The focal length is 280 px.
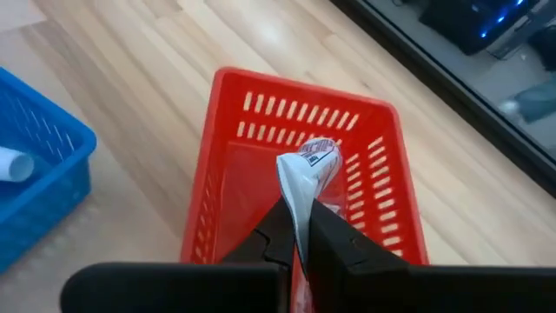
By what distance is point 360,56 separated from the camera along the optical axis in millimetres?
281

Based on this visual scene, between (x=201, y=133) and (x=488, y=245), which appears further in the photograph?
(x=488, y=245)

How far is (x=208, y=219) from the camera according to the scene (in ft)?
0.468

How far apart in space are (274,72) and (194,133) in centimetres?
9.1

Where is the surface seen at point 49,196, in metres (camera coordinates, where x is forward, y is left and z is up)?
(0.113, 0.092, -0.016)

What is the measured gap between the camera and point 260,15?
270 millimetres

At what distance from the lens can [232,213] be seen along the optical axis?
0.572 feet

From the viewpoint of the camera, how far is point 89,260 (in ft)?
0.480

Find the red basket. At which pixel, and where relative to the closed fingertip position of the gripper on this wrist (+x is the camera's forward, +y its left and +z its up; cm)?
(260, 113), offset (6.8, 2.0, 4.7)

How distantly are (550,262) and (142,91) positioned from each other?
34.4 cm

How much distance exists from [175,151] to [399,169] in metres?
0.139

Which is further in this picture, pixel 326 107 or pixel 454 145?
pixel 454 145

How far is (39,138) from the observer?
151mm

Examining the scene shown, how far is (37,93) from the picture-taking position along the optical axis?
0.123m

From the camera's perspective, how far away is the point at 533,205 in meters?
0.251

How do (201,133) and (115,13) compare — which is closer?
(201,133)

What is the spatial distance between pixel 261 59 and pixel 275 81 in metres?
0.095

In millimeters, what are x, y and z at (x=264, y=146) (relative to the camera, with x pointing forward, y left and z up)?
(201, 8, 8)
